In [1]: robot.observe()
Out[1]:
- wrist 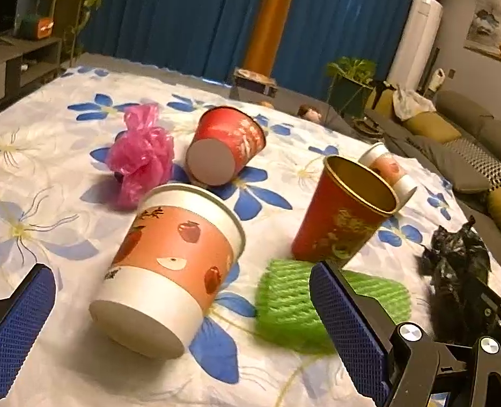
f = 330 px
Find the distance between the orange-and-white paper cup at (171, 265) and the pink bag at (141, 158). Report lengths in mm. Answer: Around 127 mm.
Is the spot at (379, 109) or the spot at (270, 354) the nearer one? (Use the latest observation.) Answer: Looks like the spot at (270, 354).
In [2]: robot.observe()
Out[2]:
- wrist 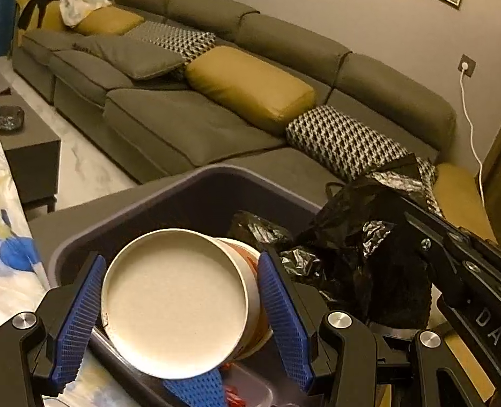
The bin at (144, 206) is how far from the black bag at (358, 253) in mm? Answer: About 182 mm.
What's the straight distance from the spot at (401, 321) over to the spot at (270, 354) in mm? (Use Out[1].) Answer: ~107 mm
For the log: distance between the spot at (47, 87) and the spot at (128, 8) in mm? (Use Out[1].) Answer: That's roughly 2947 mm.
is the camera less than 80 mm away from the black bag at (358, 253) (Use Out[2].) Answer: no
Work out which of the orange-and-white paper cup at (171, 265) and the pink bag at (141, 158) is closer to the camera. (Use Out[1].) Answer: The orange-and-white paper cup is closer.
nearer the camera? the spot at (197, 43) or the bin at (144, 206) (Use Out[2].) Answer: It looks like the bin at (144, 206) is nearer.
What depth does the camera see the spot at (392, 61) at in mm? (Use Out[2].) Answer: Somewhere near 1549 mm.
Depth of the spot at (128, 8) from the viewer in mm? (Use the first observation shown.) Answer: It's 2621 mm away.
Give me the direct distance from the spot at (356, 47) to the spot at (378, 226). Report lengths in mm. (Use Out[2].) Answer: Around 1807 mm, point to point.
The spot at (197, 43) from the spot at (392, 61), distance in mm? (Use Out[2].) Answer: Best guess: 1093 mm.
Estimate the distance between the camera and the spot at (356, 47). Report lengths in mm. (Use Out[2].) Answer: It's 1628 mm away.
